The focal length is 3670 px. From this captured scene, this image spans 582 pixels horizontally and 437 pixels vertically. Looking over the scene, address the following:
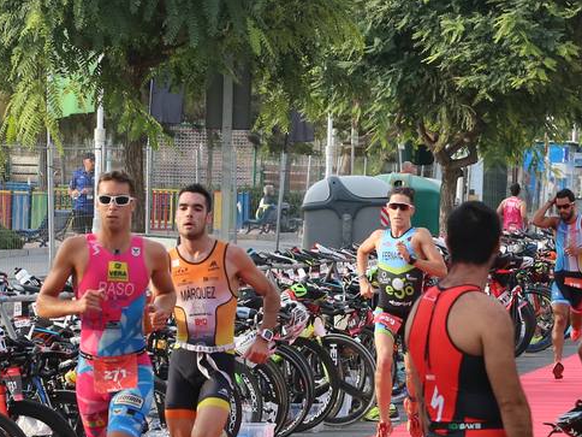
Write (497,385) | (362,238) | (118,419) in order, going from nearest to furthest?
(497,385)
(118,419)
(362,238)

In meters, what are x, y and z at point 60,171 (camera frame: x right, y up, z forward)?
(-2.54, 0.52, 40.60)

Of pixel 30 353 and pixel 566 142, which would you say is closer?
pixel 30 353

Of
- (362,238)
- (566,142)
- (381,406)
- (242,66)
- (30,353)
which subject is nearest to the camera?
(30,353)

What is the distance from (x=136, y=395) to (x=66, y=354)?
3654mm

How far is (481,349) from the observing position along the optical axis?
1256 cm

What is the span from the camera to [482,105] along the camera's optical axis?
181 feet

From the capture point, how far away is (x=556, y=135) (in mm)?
57872

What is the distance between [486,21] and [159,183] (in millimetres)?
5433

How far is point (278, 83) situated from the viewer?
111ft

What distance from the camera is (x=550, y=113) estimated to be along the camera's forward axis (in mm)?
55696

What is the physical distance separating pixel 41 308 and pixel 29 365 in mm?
2698

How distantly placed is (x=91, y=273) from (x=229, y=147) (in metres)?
15.0

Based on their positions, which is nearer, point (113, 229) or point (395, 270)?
point (113, 229)

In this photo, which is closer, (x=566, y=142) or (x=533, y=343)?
(x=533, y=343)

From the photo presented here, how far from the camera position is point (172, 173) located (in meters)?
52.7

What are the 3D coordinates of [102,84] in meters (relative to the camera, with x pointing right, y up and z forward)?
(-1.66, 1.18, 32.53)

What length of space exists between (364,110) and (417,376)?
1739 inches

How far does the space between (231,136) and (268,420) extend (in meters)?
5.88

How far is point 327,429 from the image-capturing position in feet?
98.5

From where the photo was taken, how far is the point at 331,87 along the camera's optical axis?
45.2 m

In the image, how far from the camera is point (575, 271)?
3918cm

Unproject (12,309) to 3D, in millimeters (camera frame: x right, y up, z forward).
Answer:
(-2110, -692, 27817)
